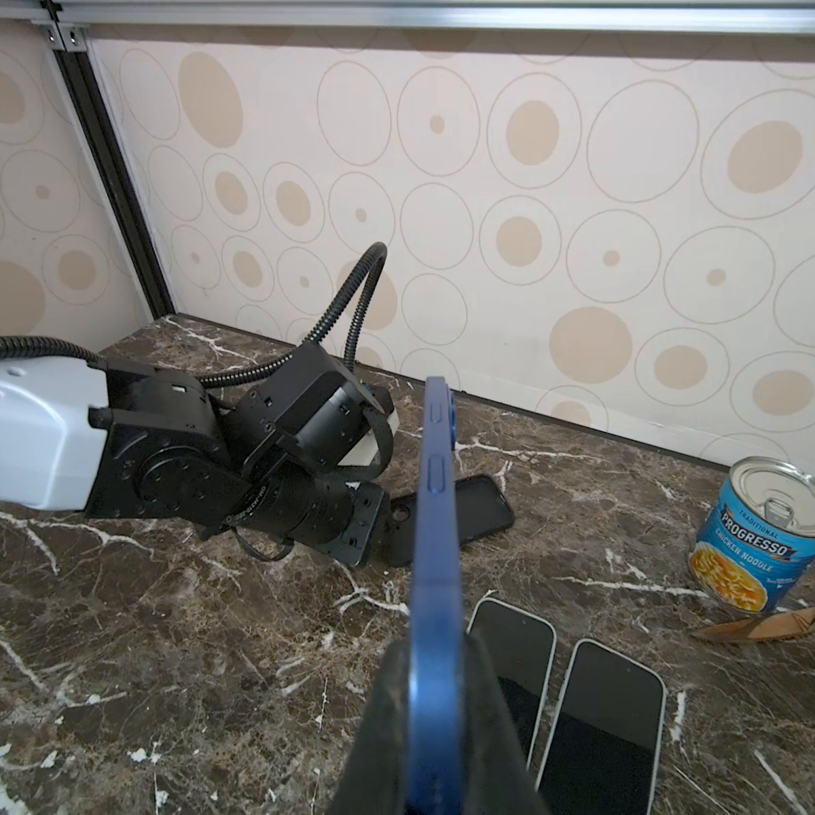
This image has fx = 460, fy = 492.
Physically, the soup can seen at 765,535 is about 5 inches in length.
